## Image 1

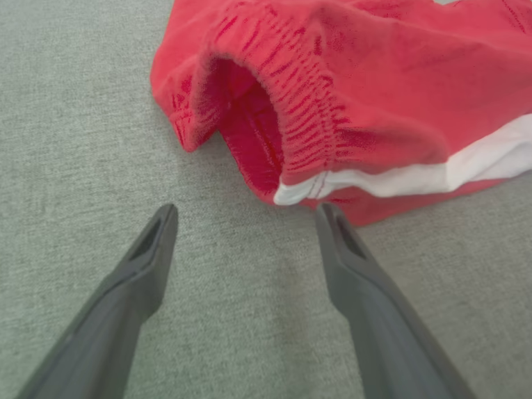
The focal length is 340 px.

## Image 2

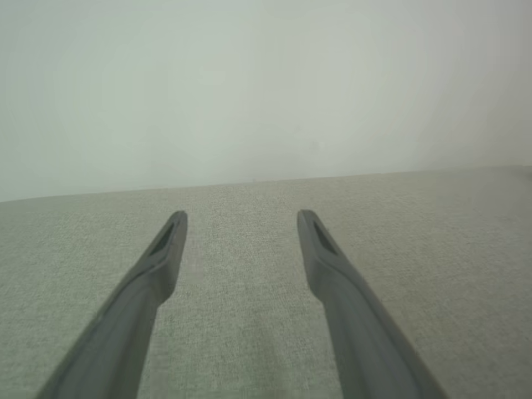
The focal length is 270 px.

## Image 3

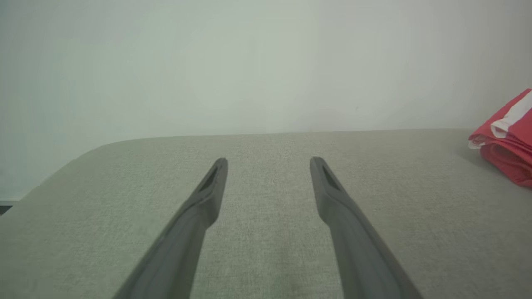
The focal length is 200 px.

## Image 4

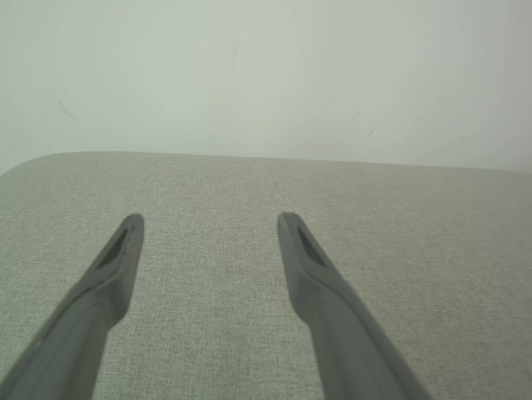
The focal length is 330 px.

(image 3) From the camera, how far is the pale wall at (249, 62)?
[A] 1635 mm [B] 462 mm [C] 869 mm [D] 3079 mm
[B] 462 mm
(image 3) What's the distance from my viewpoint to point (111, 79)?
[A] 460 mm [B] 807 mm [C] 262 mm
[A] 460 mm
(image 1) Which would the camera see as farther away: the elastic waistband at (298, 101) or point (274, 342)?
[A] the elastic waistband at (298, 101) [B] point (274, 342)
[B] point (274, 342)
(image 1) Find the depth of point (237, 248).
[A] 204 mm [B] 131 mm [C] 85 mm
[B] 131 mm
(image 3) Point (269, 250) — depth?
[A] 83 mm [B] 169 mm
[B] 169 mm
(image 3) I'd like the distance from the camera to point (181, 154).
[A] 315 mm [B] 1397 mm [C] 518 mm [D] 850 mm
[A] 315 mm
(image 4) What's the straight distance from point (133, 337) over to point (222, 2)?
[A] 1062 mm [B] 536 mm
[B] 536 mm
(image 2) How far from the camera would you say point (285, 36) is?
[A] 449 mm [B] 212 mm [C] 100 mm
[A] 449 mm
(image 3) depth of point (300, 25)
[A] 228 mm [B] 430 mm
[B] 430 mm
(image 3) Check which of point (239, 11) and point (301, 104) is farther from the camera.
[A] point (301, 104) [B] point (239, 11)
[A] point (301, 104)
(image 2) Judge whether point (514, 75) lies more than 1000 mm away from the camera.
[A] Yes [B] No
[B] No
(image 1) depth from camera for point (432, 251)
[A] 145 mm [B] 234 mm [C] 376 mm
[A] 145 mm
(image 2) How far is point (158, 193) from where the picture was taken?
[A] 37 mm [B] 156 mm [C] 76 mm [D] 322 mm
[D] 322 mm
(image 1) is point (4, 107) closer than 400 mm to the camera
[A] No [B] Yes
[B] Yes
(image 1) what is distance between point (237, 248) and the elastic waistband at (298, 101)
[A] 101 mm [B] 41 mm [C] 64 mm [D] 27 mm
[C] 64 mm
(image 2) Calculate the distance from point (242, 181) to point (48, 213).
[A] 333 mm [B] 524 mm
[A] 333 mm
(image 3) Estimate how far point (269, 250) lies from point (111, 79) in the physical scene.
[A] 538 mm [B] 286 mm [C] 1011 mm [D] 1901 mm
[A] 538 mm
